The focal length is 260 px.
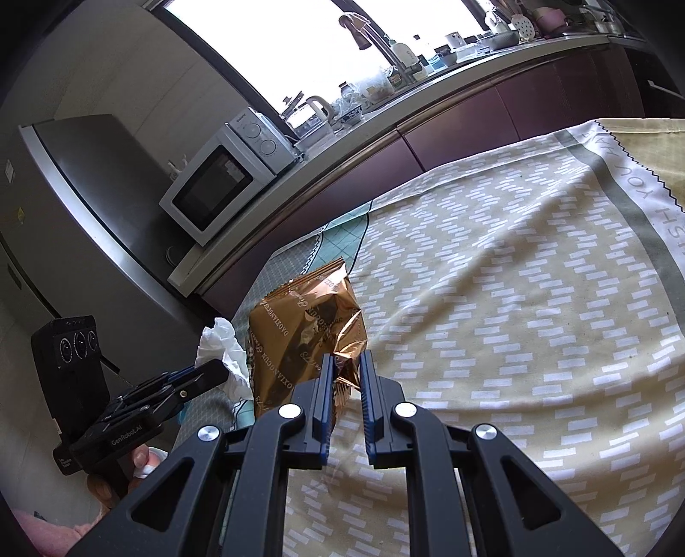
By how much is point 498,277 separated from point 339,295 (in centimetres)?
11.1

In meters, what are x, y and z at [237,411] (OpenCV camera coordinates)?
(-0.111, 0.119, 0.239)

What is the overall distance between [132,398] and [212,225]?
2.516 feet

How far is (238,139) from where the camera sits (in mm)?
636

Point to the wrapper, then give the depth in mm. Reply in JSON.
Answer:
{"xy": [300, 317], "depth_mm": 146}

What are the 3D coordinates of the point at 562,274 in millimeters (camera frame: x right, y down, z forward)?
(140, -15, 126)

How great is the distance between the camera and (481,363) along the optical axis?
133mm

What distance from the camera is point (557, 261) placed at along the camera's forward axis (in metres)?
0.133

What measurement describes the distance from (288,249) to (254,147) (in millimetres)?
469

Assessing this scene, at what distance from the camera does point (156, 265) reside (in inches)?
26.11

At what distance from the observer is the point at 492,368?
0.127 meters

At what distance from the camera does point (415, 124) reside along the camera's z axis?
523mm

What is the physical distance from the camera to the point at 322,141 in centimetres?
73.2

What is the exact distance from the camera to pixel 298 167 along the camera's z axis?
0.618 meters

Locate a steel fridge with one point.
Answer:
[64, 223]

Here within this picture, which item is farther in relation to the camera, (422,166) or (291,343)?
(422,166)

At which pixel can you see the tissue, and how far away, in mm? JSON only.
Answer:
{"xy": [225, 347], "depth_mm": 184}

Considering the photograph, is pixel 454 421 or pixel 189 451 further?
pixel 454 421

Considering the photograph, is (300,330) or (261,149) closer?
(300,330)

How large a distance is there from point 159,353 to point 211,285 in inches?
12.49
